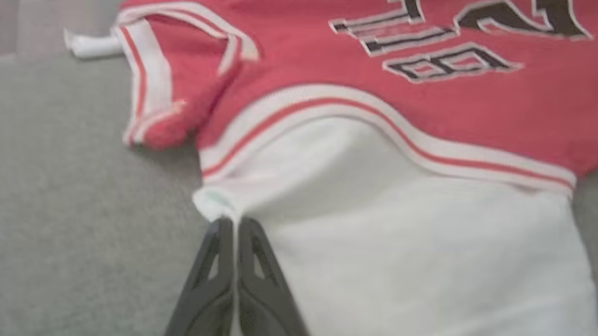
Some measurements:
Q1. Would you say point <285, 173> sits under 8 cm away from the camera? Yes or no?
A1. no

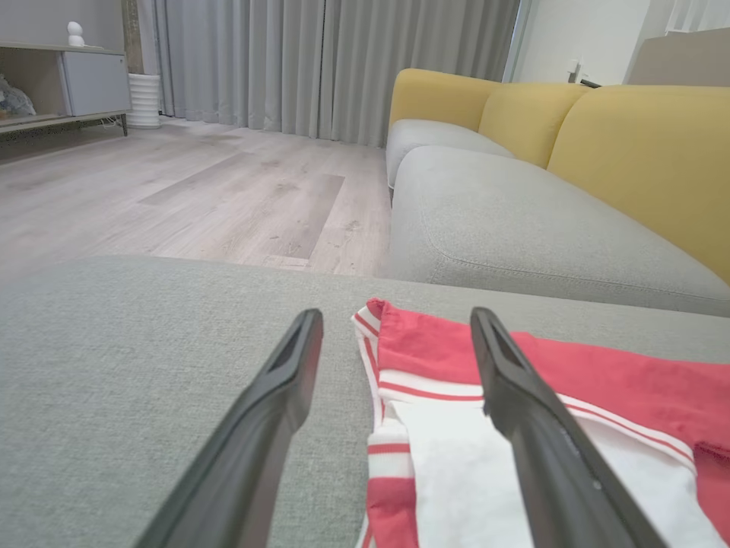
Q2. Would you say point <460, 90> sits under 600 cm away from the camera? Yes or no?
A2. yes

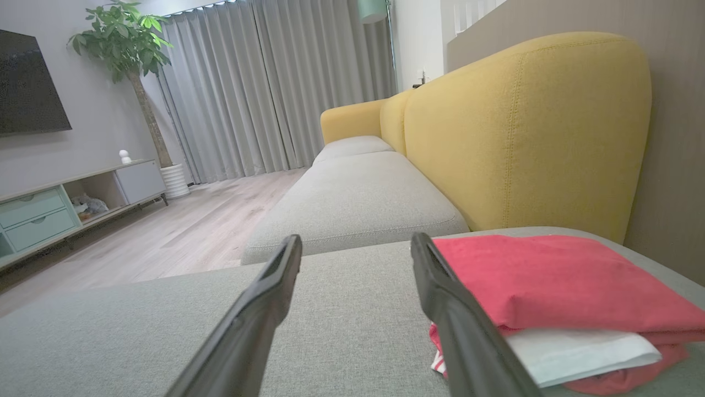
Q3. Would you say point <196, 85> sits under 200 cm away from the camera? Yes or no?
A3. no

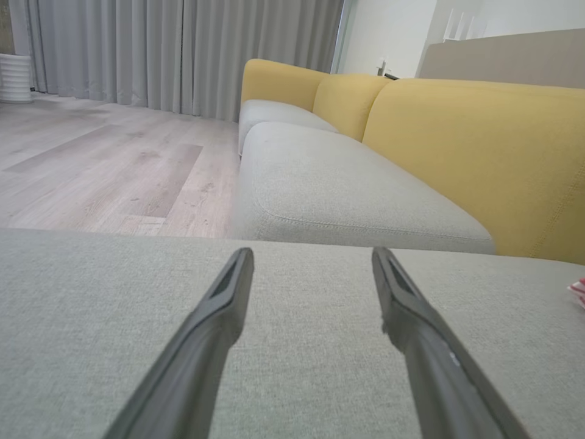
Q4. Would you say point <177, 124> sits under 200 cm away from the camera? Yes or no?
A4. no

